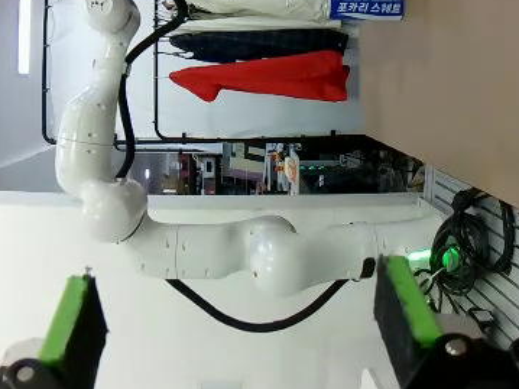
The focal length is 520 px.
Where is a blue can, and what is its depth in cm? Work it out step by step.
Location: (352, 5)
Edges: (330, 5), (404, 5)
Size in the image = 404 − 330 = 74 px
True size ≈ 12.7 cm
Depth = focal length × true size / size in the image = 520 × 12.7 / 74 = 89.2 cm
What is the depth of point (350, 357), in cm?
214.4
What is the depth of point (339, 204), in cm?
212.1
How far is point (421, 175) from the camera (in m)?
2.96
